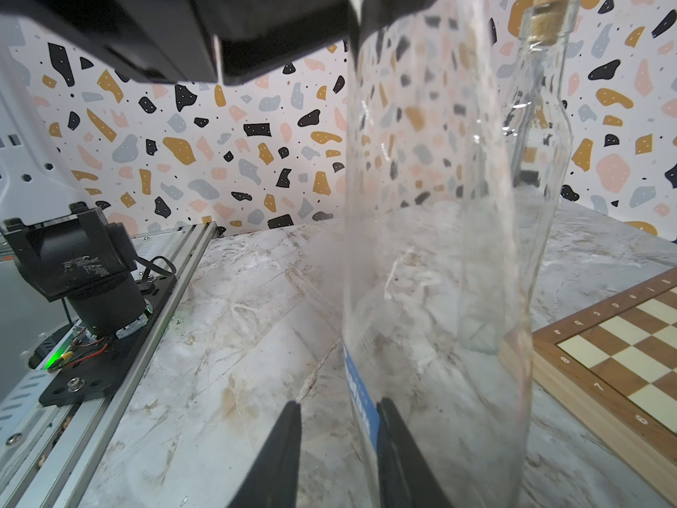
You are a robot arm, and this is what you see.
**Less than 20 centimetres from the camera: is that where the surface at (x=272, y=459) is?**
yes

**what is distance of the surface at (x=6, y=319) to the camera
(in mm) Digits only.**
409

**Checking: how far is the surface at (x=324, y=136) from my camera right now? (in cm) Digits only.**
60.5

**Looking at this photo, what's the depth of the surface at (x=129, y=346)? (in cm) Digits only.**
32.5

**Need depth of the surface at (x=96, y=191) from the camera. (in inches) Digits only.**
23.0

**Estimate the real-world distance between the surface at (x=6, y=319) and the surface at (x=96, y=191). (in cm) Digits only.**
27.1

